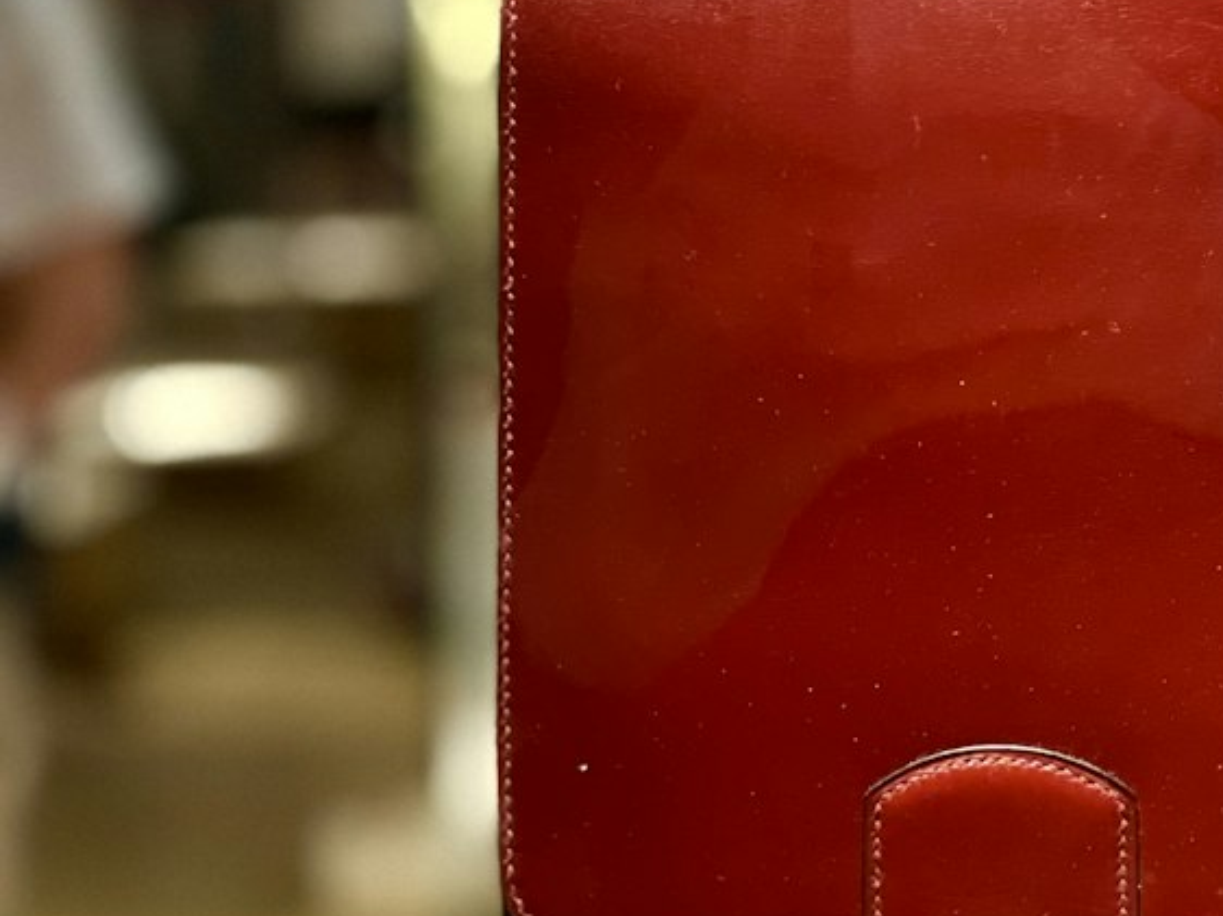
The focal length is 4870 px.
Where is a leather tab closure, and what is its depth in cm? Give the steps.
Location: (999, 869)
Opposite edges: (862, 869), (1139, 867)
Span in the image = sqrt((1139 - 862)^2 + (869 - 867)^2) = 277 px
Physical span ≈ 6.1 cm
Depth = focal length * physical span / span in the image = 4870 * 6.1 / 277 = 107.2 cm
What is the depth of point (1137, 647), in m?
1.08
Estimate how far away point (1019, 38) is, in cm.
107.1
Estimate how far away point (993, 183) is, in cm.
107.1
